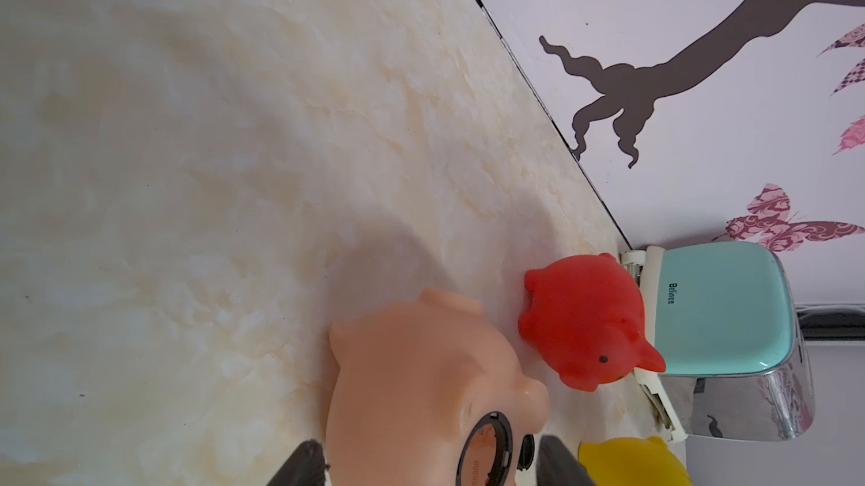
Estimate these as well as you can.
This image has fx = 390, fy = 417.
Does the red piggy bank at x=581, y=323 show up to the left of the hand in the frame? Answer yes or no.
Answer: No
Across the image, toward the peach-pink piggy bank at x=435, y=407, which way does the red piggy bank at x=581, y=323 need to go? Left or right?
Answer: Left
